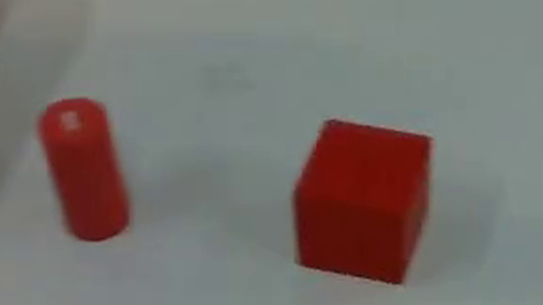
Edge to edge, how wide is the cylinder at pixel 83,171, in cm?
About 3 centimeters
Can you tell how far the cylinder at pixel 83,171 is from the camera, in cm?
About 49 centimeters
